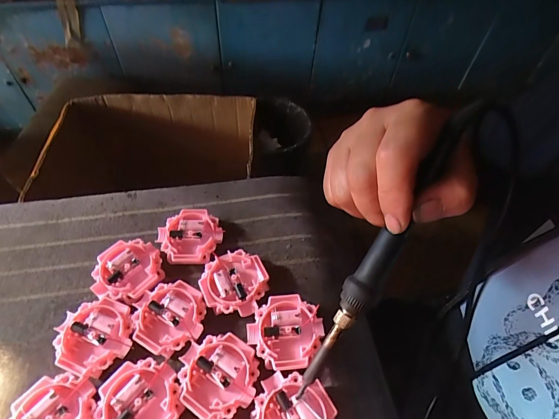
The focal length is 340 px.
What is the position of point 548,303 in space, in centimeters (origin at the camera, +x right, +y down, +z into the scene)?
(17.6, 6.1, 22.1)

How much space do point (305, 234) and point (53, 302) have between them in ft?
0.708

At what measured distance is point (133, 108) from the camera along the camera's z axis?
72.1cm

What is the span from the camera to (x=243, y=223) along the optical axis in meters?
0.320

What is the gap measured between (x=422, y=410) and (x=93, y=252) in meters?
0.335

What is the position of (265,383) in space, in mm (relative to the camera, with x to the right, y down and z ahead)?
(-10, 120, 234)

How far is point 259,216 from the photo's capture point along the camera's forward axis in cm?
32.4

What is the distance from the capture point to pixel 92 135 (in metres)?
0.788

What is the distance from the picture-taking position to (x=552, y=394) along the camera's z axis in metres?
0.224

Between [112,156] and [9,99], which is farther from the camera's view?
[9,99]

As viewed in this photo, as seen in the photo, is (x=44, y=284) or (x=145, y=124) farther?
(x=145, y=124)

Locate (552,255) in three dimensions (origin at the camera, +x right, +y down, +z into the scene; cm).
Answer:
(17.9, 3.0, 22.2)

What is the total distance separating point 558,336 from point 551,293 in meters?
0.027

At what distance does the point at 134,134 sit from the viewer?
0.797m

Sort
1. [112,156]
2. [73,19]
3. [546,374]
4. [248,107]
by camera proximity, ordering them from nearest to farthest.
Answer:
1. [546,374]
2. [248,107]
3. [112,156]
4. [73,19]

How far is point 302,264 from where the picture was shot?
0.968 ft

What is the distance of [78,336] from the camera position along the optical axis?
0.801ft

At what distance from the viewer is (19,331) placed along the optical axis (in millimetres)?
258

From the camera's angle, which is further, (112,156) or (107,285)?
(112,156)

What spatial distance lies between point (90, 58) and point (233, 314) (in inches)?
45.81

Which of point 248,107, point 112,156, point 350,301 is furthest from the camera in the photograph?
point 112,156

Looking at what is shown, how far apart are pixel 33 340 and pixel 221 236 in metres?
0.160

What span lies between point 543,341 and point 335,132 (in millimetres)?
1229
